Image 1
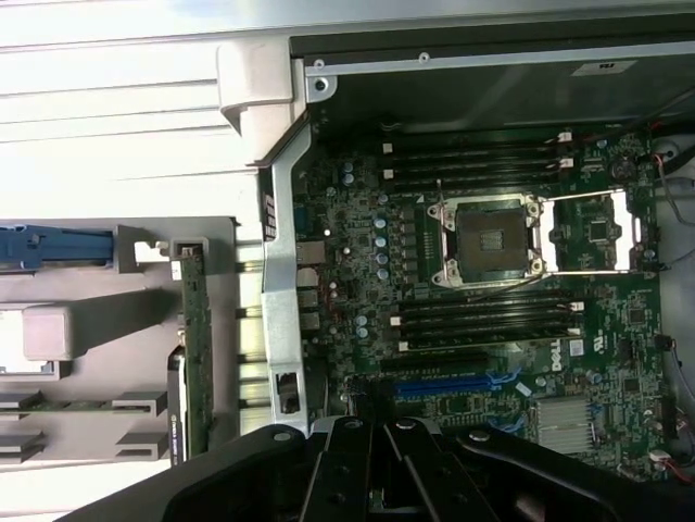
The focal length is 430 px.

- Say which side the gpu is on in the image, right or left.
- left
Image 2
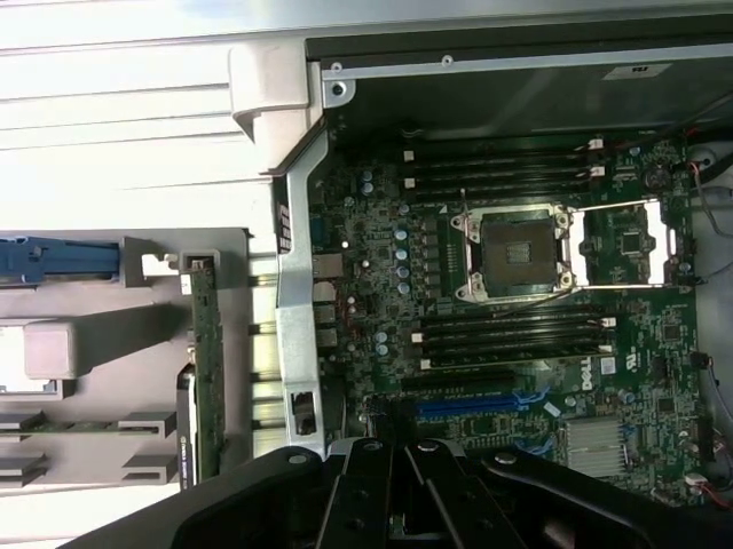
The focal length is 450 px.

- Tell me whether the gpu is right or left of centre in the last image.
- left
